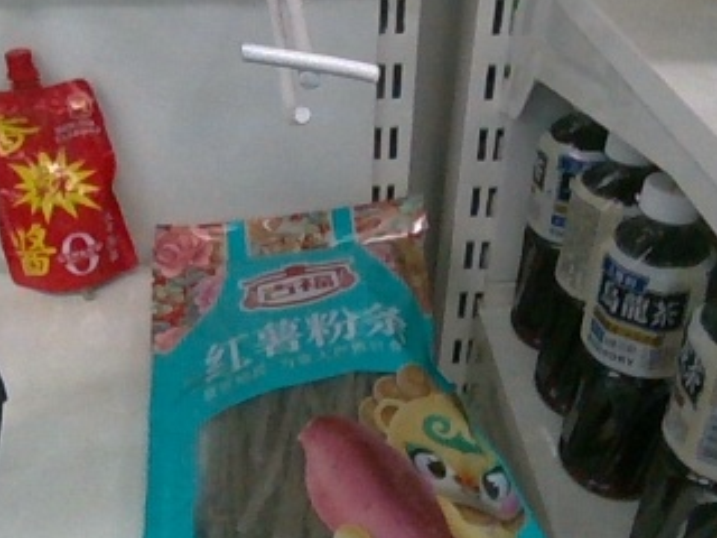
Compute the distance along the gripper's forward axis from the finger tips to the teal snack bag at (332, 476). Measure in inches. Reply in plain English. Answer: The approach-axis offset between the TCP and the teal snack bag at (332, 476) is 9.1in.
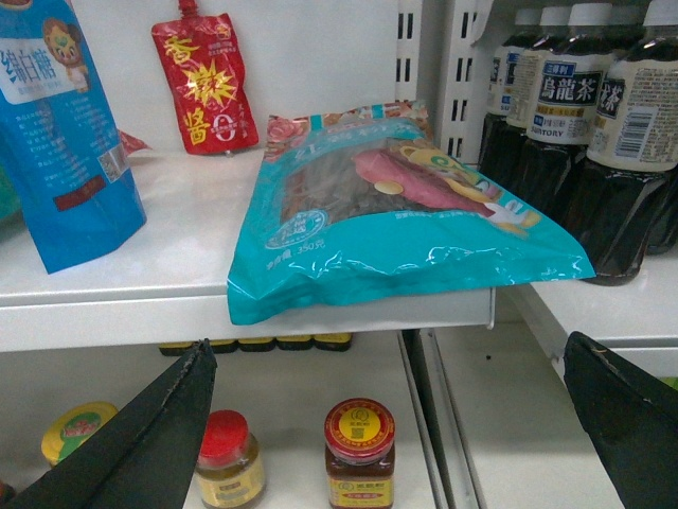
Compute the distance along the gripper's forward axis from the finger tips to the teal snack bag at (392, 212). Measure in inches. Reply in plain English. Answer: The approach-axis offset between the TCP and the teal snack bag at (392, 212) is 6.6in.
